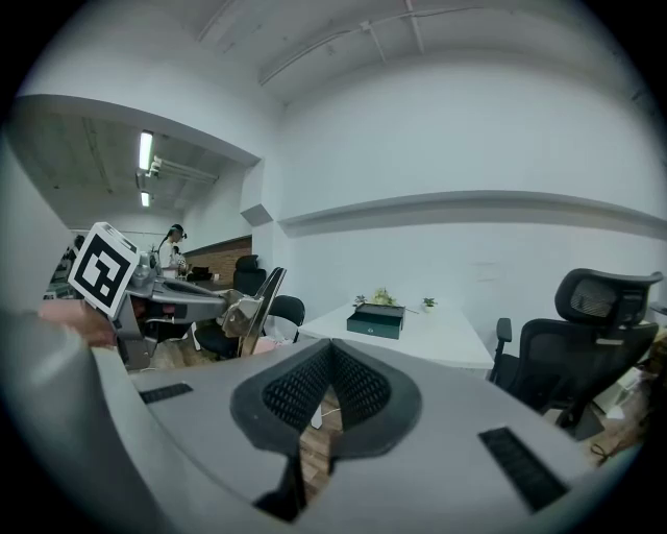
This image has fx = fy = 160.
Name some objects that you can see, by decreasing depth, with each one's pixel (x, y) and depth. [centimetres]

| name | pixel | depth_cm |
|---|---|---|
| black chair | [247, 278] | 147.0 |
| black office chair | [248, 278] | 146.6 |
| black office chair | [289, 308] | 119.4 |
| small potted plant | [429, 304] | 86.3 |
| dark green box | [385, 321] | 70.9 |

